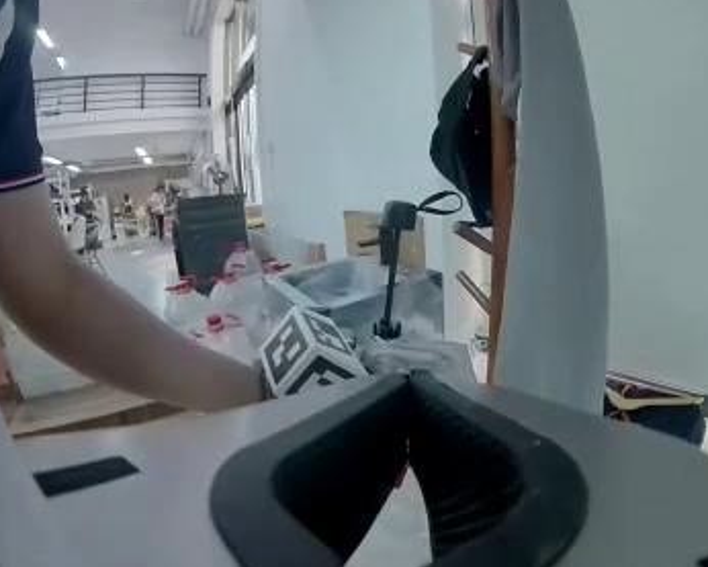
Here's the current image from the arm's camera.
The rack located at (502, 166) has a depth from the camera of 0.35 m.
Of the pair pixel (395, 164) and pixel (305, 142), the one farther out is pixel (305, 142).
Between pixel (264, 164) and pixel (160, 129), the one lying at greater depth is pixel (160, 129).
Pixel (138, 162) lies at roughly 5.12 m from the camera.
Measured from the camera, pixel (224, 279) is 1.70 m away.
